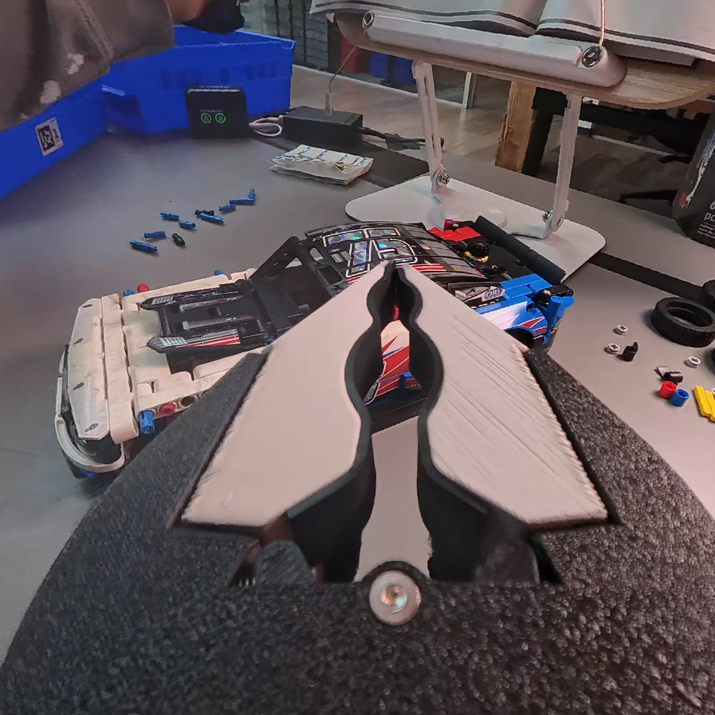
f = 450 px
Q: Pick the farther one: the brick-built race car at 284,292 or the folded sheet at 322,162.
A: the folded sheet
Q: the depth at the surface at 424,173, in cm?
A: about 53.4 centimetres
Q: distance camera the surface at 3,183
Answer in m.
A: about 0.429 metres
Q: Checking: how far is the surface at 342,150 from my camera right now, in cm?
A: about 59.6 centimetres
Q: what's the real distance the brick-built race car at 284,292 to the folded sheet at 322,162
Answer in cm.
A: about 33.2 centimetres
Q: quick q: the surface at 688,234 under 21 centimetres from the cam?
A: no
